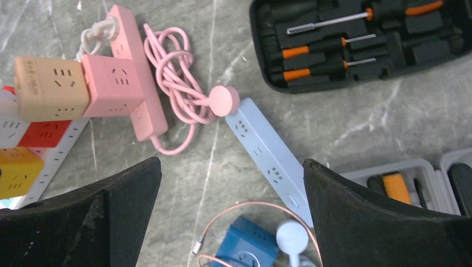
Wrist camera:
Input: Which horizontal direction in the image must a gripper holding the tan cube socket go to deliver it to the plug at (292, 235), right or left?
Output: right
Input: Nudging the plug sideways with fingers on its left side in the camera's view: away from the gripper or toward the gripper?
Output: away from the gripper
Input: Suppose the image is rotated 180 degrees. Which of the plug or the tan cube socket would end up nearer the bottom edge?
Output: the tan cube socket
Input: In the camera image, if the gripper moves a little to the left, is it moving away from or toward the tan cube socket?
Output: toward
